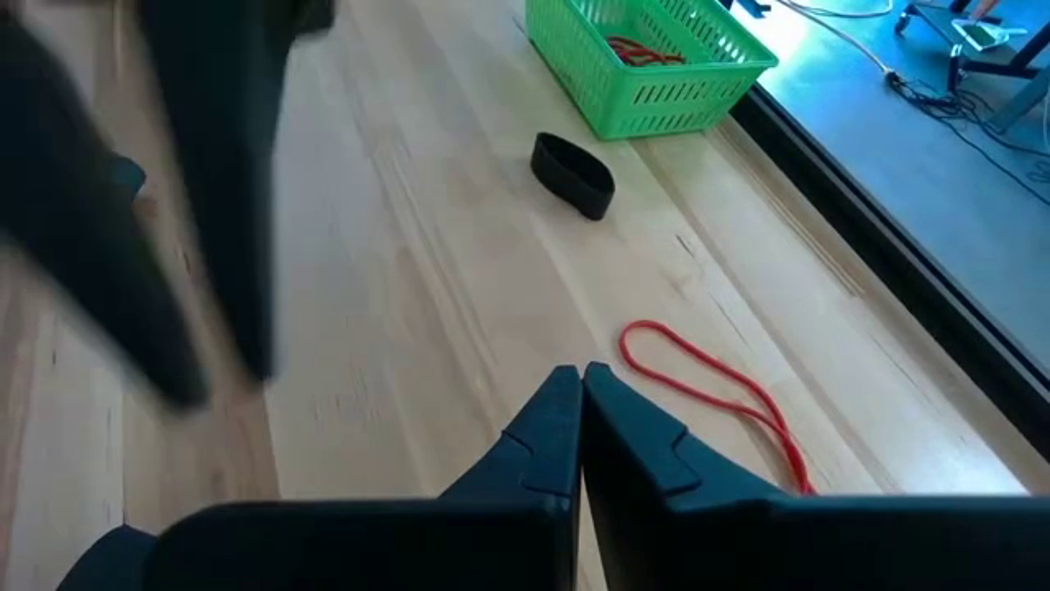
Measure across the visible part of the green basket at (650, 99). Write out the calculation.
Real size ≈ 12.9 cm
Edges: (552, 69), (763, 69)
Size in the image = 763 - 552 = 211 px
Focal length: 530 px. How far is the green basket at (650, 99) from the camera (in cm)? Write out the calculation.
Depth = focal length · real size / size in the image = 530 · 12.9 / 211 = 32.4 cm
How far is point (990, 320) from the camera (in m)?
0.271
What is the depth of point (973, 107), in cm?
247.7
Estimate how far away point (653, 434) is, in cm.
7.3
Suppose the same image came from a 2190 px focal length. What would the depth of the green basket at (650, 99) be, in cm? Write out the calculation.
Depth = focal length · real size / size in the image = 2190 · 12.9 / 211 = 133.9 cm
